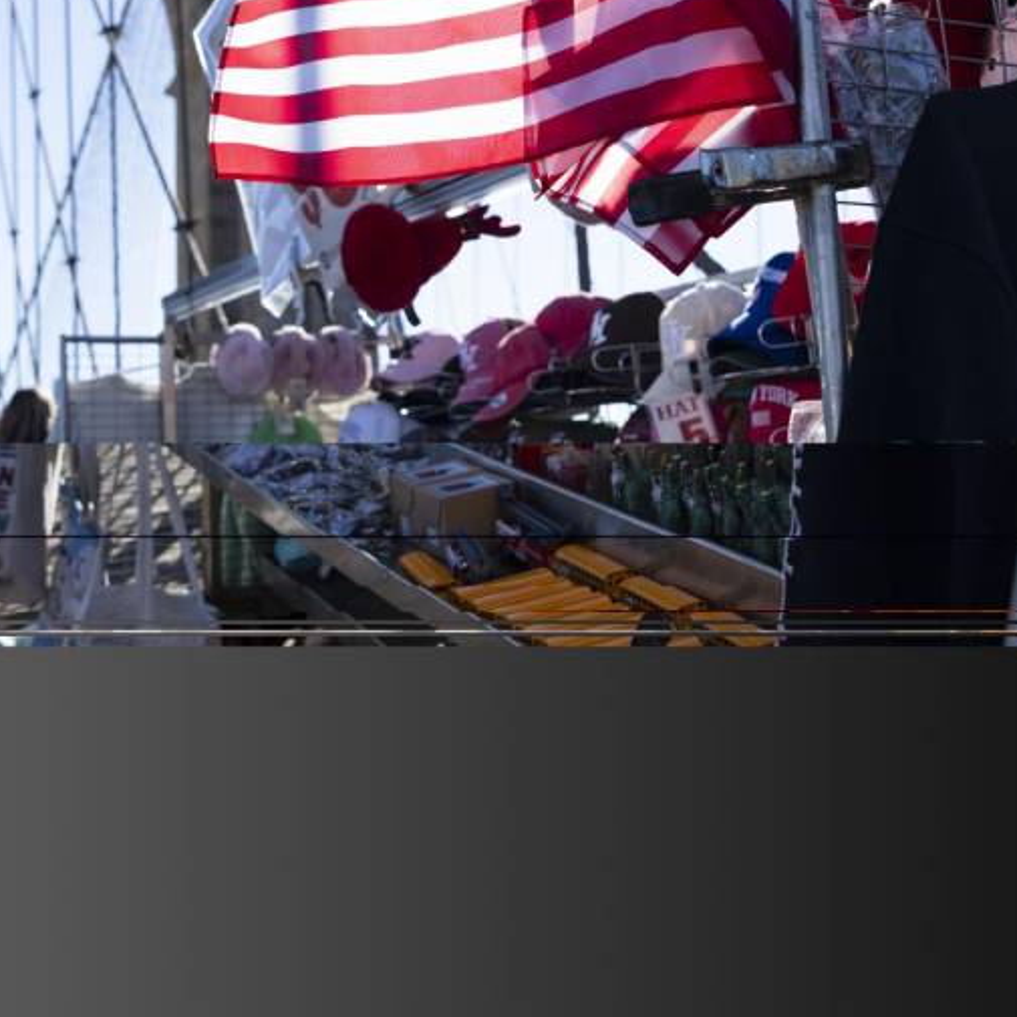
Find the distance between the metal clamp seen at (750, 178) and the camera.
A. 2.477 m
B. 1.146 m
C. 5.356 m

A

